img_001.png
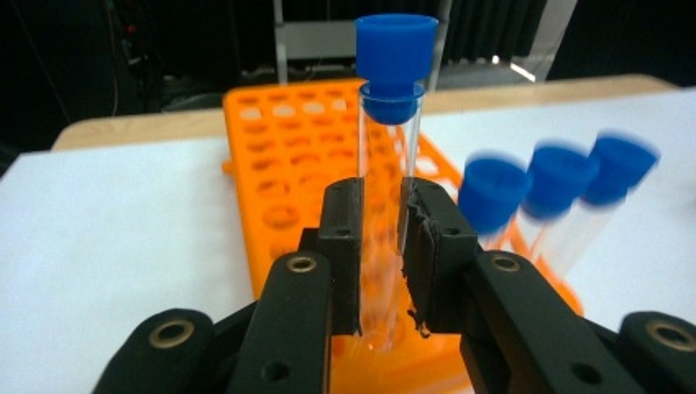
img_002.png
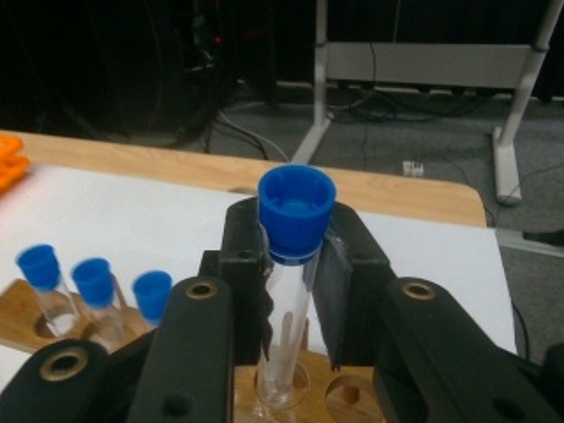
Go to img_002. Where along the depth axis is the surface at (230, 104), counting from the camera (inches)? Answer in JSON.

{"answer_in": 82.2}

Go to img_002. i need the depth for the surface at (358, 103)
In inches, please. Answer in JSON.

{"answer_in": 77.5}

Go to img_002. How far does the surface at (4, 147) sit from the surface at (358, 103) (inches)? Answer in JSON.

{"answer_in": 69.5}

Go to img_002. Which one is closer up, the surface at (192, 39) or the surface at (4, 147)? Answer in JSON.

{"answer": "surface at (4, 147)"}

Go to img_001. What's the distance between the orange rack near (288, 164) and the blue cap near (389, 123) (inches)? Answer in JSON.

{"answer_in": 5.7}

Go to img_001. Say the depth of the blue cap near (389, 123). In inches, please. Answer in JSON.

{"answer_in": 2.7}

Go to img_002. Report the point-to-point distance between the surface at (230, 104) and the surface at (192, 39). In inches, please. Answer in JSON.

{"answer_in": 15.1}

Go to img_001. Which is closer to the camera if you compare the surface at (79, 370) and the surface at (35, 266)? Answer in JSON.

{"answer": "surface at (79, 370)"}

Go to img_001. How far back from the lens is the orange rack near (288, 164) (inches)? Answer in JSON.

{"answer_in": 8.1}

